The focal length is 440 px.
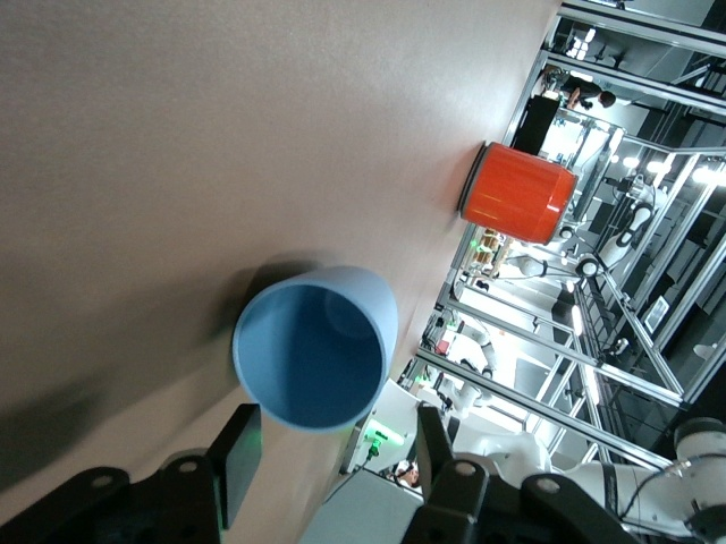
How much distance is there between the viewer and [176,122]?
128 millimetres

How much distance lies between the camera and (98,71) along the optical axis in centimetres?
10.0

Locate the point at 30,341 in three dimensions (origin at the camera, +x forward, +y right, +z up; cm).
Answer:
(11.2, -8.6, -1.7)

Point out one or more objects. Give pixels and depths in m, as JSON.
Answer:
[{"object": "red can", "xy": [516, 192], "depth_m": 0.916}]

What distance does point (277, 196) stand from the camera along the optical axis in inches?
8.00

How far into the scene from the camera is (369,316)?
0.196m

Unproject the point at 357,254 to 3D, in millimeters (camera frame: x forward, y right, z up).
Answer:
(372, -7, 19)

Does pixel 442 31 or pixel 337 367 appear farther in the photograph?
pixel 442 31

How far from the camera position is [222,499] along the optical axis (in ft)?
0.400

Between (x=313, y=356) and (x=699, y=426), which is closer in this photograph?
(x=313, y=356)

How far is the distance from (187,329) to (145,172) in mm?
73

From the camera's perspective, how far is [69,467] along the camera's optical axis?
0.144m

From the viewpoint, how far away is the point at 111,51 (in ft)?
0.333

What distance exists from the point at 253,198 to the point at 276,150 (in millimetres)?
23

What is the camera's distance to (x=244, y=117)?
15.7 cm

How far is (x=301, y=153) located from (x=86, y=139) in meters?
0.112

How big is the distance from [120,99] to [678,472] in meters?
0.772

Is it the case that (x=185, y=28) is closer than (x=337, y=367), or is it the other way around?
(x=185, y=28)
